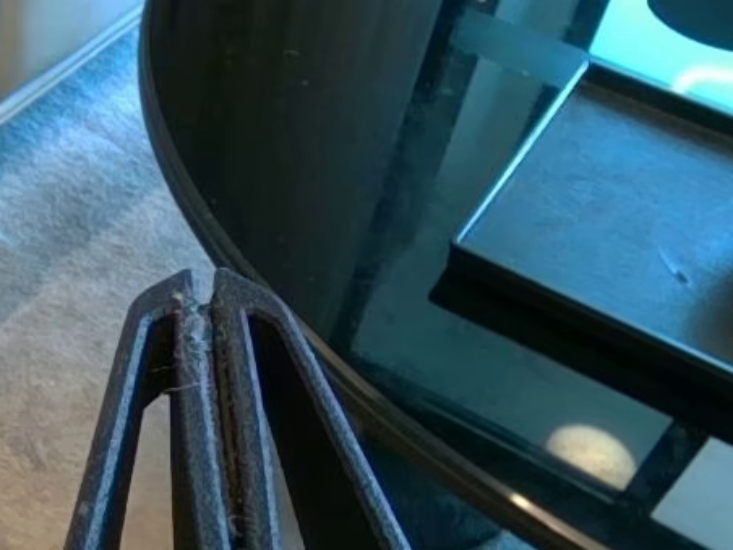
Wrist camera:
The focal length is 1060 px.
In this photo, of the surface at (102, 20) and the surface at (570, 109), the one closer to the camera is the surface at (570, 109).
Seen from the camera, the surface at (302, 270) lies at a depth of 57.3cm.
Measured from the camera, the surface at (85, 318) is 112.0cm away.
Between the surface at (52, 435) and the surface at (464, 300), the object deeper in the scene is the surface at (52, 435).
In this image, the depth of the surface at (13, 412) is roughly 99.9cm.
